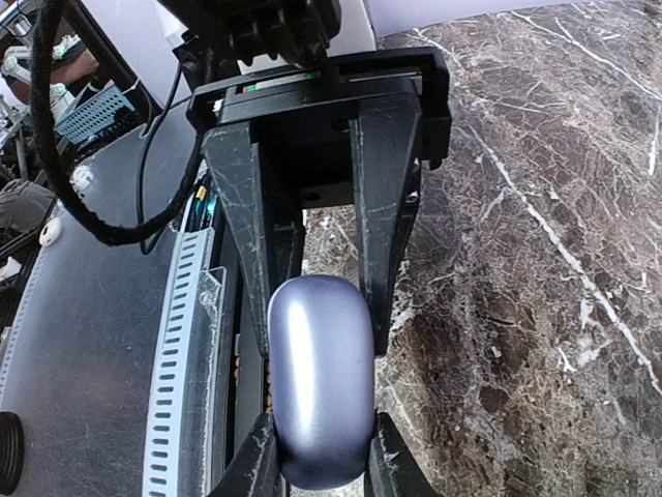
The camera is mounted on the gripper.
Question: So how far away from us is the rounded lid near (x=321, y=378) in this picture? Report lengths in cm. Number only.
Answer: 7.9

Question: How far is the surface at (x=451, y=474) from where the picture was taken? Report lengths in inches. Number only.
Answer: 6.4

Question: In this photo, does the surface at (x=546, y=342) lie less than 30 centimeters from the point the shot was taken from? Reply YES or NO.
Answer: YES

